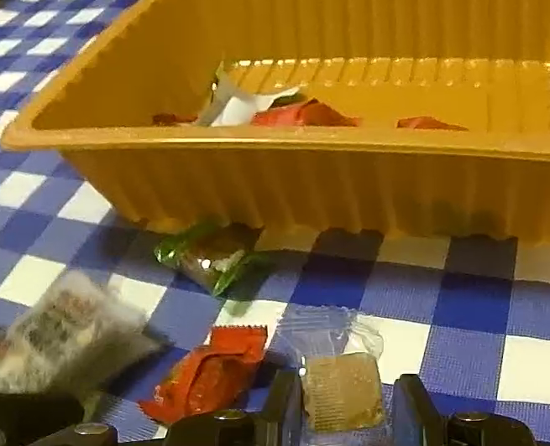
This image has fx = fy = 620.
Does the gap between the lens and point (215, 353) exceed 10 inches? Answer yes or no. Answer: no
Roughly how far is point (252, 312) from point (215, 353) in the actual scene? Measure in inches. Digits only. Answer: 1.4
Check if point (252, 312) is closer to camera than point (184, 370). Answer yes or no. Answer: no
